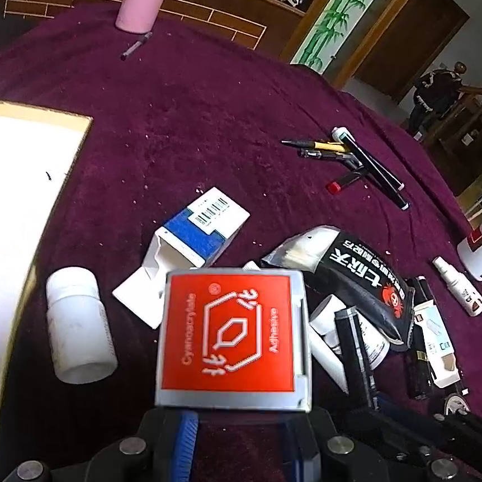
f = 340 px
> Tell me how wide the adhesive box is. Give it in centimeters. Return JSON.
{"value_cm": 4.2}
> Measure how far the adhesive box @ (232,342) and the gold-rimmed tray @ (79,130) are from each other. Give it in centimeters. Return JSON.
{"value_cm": 21.3}
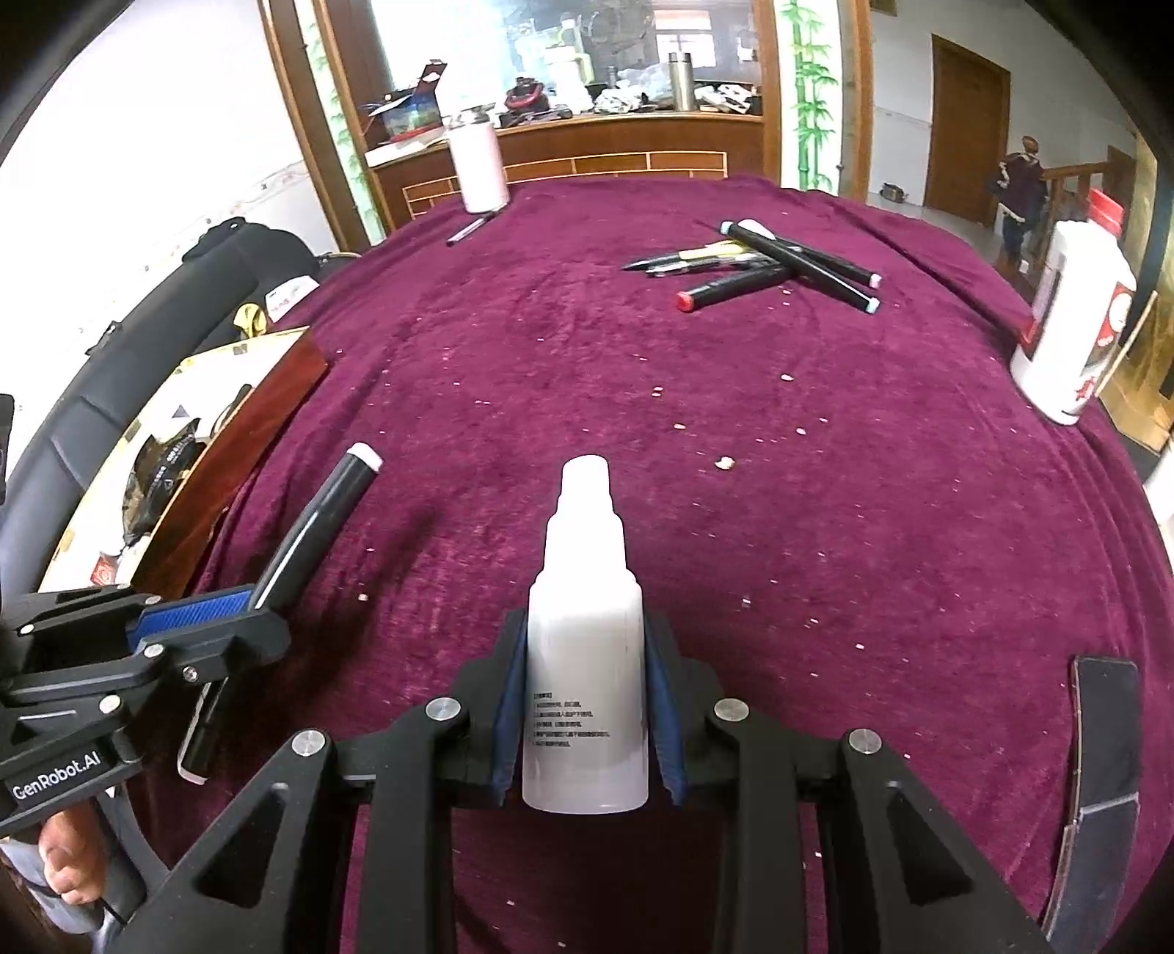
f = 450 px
> Tell me how wide the white spray bottle is. Give it in centimeters. Return JSON.
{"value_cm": 2.9}
